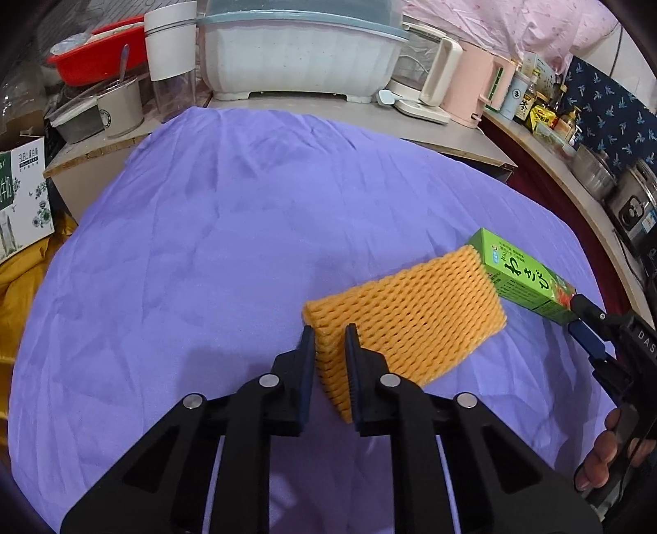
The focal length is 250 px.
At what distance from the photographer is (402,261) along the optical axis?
0.173m

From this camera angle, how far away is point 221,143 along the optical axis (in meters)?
0.219

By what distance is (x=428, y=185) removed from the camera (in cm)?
23.3

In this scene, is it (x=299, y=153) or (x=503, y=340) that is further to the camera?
(x=299, y=153)

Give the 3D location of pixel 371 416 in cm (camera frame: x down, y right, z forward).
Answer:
(4.5, 1.3, 6.5)

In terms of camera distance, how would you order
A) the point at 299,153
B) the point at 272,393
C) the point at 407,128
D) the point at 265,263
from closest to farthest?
the point at 272,393 < the point at 265,263 < the point at 299,153 < the point at 407,128

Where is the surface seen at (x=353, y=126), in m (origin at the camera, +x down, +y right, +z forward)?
(-0.172, 0.030, 0.275)

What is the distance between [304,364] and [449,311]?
96mm

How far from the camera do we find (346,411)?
10.6 centimetres

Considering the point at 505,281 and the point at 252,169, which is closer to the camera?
the point at 505,281

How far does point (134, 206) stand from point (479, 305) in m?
0.266

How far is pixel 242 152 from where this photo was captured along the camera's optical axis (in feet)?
0.700

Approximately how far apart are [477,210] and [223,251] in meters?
0.247

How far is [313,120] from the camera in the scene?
268mm

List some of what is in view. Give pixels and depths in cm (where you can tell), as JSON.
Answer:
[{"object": "green box", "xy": [524, 277], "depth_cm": 15.6}, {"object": "orange foam net", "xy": [410, 316]}]

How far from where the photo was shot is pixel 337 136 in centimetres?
25.0

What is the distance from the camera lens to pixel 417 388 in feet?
0.235

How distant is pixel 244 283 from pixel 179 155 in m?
0.164
